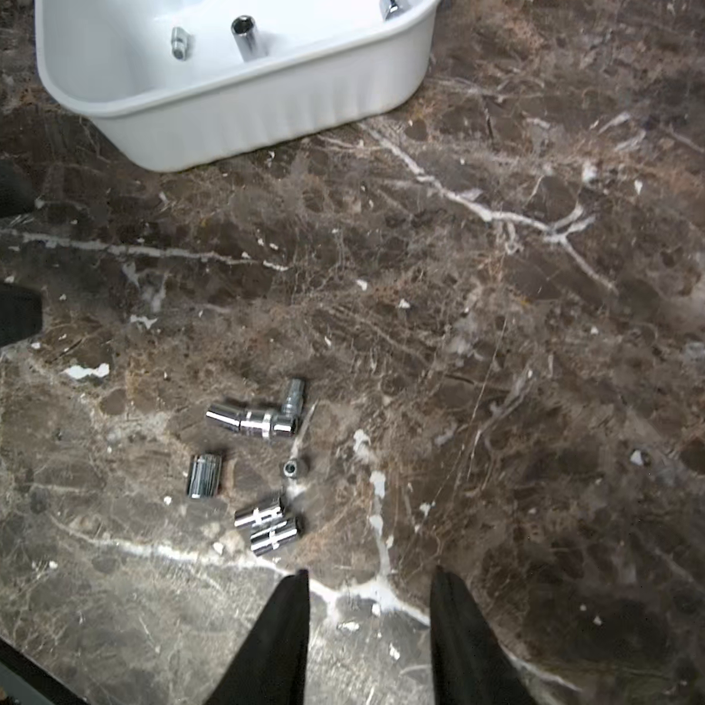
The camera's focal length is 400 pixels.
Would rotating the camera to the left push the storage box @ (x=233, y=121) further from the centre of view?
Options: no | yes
no
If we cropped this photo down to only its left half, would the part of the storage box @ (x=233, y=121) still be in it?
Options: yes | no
yes
